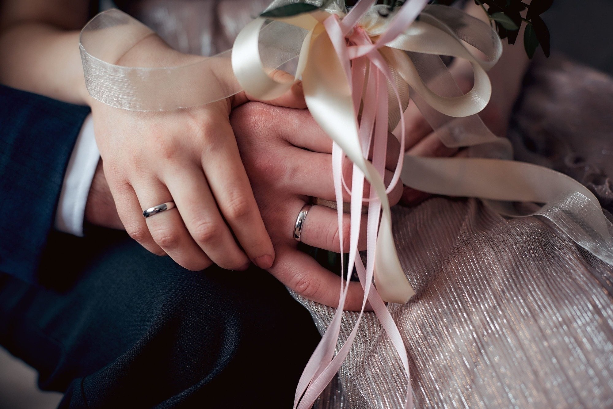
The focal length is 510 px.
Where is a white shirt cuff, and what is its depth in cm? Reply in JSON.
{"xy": [77, 182], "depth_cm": 31.3}
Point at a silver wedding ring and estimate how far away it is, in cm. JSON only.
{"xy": [300, 221], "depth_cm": 27.8}
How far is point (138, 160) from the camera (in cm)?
26.2
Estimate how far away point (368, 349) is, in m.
0.26
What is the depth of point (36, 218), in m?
0.31
